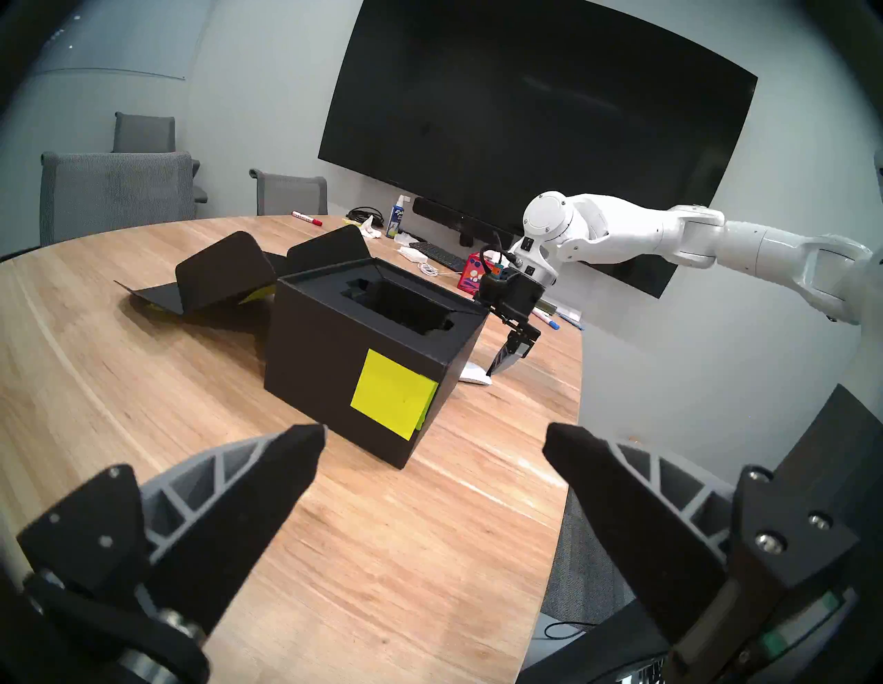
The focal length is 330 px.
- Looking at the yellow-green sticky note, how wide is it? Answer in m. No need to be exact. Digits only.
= 0.08
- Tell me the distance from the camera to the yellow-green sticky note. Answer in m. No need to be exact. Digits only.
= 0.35
